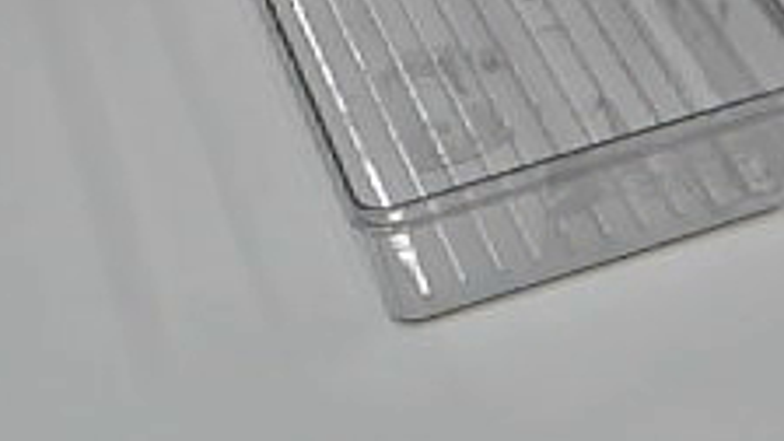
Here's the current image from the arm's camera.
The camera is thirty-six centimetres above the table.
